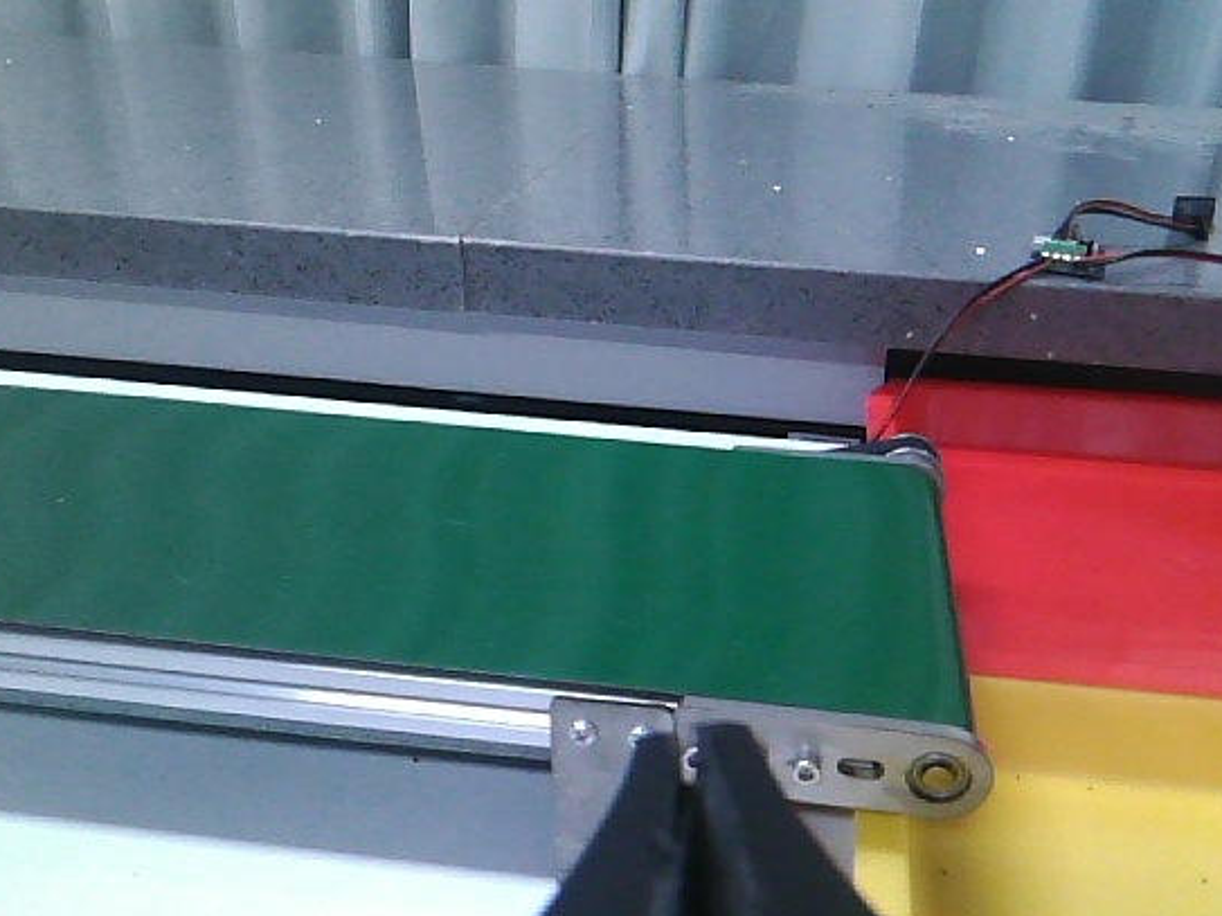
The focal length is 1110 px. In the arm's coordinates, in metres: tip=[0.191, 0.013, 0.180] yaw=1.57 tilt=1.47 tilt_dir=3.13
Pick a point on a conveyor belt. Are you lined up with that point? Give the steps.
Conveyor belt: pixel (446, 543)
Spot straight below the gripper: below the image
Offset right in the image: about -0.078 m
Offset up in the image: about 0.222 m
Image right, in the arm's axes = (cos(yaw), sin(yaw)) = (cos(1.57), sin(1.57)) = (0.001, 1.000)
Image up, in the arm's axes = (-sin(yaw), cos(yaw)) = (-1.000, 0.001)
Move = offset right * image right + offset up * image up = -0.078 * (0.001, 1.000) + 0.222 * (-1.000, 0.001) = (-0.222, -0.078) m
Target = tip + move = (0.191, 0.013) + (-0.222, -0.078) = (-0.031, -0.065) m
Distance to move = sqrt((-0.222)^2 + (-0.078)^2) = 0.235 m
Lined up (within 0.02 m)? 0.235 >= 0.02, so no
